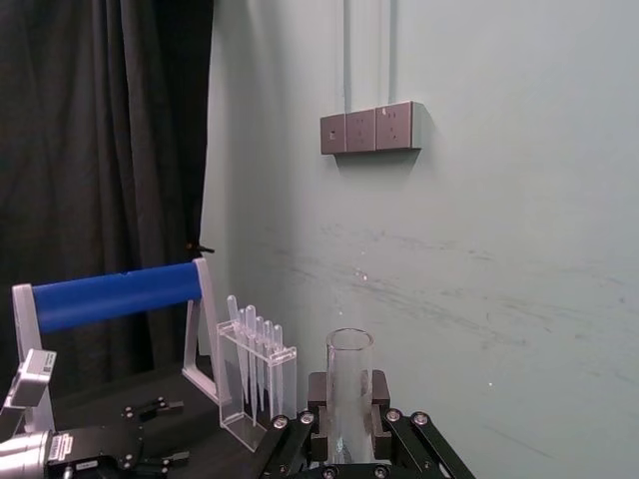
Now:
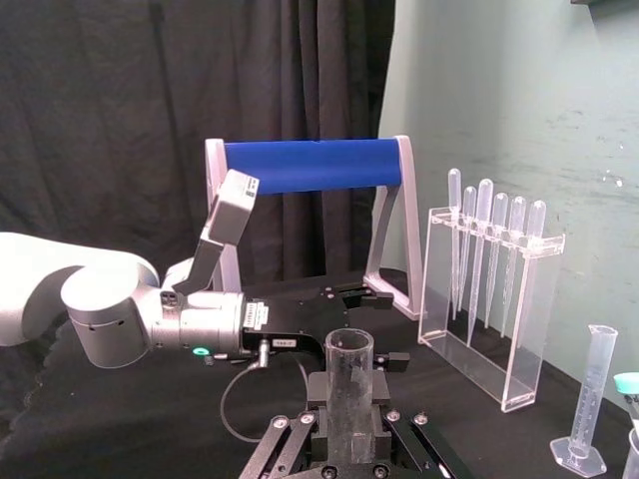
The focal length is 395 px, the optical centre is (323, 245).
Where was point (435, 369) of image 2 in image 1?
[230, 449]
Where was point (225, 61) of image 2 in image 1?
[38, 165]
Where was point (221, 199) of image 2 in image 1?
[22, 377]
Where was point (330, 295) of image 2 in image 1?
[129, 414]
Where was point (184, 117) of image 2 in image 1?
out of view
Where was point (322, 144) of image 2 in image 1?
[130, 275]
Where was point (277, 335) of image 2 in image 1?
[79, 461]
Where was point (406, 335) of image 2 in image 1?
[209, 424]
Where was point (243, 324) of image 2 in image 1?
[47, 459]
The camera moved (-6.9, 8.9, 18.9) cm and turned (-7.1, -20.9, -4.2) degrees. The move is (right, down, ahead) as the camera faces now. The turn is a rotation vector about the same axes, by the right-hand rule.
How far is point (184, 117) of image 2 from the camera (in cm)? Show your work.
In image 1: out of view, so can't triangulate
Estimated depth ≈ 108.9 cm
